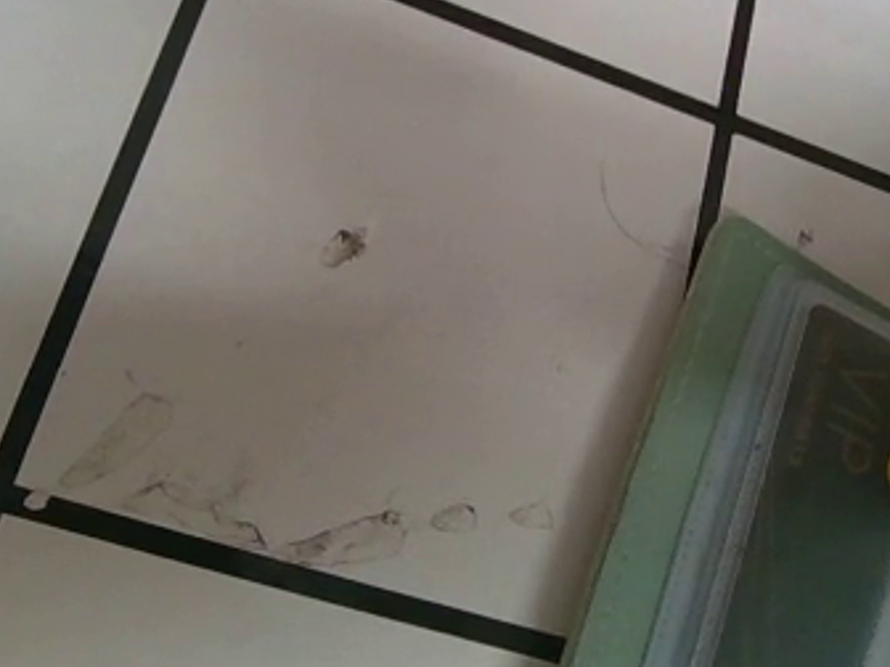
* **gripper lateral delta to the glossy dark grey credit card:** right: 58 millimetres
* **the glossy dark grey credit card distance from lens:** 177 millimetres
